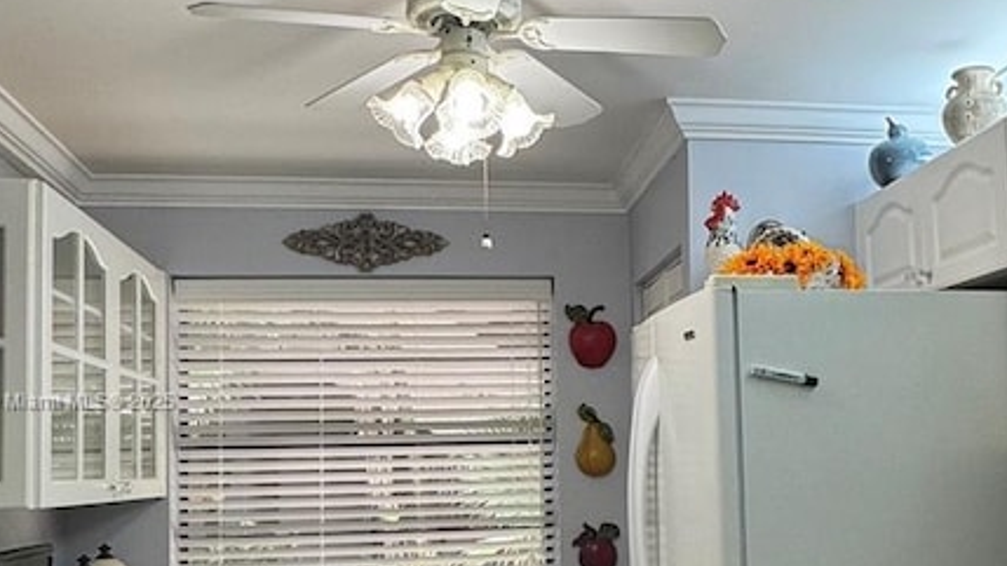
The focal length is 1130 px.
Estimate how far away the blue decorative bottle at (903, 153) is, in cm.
317.8
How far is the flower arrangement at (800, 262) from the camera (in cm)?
267.4
